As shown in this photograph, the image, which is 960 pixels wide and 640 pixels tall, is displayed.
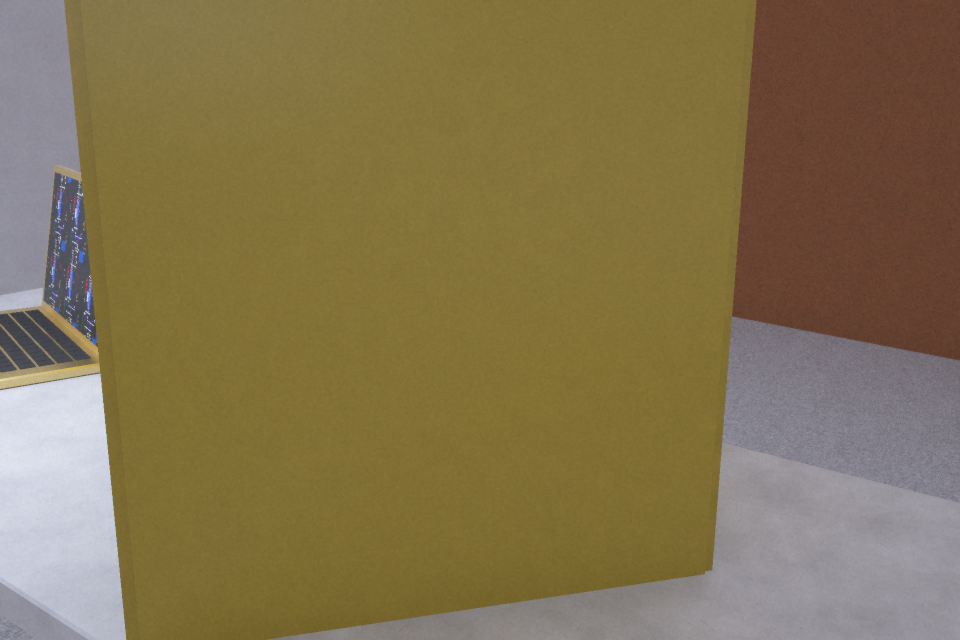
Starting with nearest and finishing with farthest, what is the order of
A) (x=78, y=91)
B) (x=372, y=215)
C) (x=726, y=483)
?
(x=78, y=91) → (x=372, y=215) → (x=726, y=483)

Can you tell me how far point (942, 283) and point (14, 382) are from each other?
3.70 meters

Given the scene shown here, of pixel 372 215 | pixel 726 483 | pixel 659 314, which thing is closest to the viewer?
pixel 372 215

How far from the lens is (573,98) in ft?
1.77

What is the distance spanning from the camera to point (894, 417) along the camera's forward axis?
322.8 cm

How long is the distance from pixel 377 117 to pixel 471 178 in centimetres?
6.2

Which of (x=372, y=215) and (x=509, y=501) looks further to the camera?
(x=509, y=501)

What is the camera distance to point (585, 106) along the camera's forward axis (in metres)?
0.54

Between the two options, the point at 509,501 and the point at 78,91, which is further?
the point at 509,501

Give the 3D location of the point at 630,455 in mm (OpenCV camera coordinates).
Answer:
(95, 86, 609)

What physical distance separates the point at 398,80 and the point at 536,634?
333 millimetres

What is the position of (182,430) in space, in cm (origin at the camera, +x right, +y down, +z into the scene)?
(-16.3, 6.0, 52.5)

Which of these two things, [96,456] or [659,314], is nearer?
[659,314]

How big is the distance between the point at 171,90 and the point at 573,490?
0.33 metres

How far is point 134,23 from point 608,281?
0.29 metres

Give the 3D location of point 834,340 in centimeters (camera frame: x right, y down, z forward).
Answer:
(152.6, 8.8, 413.7)

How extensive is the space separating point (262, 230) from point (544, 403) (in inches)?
7.75

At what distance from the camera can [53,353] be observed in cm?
108.3

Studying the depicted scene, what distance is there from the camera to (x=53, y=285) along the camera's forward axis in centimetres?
125.1

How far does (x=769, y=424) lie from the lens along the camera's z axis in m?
3.15

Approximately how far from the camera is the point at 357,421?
552mm

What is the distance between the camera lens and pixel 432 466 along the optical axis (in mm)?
572

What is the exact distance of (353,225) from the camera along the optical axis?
0.52m
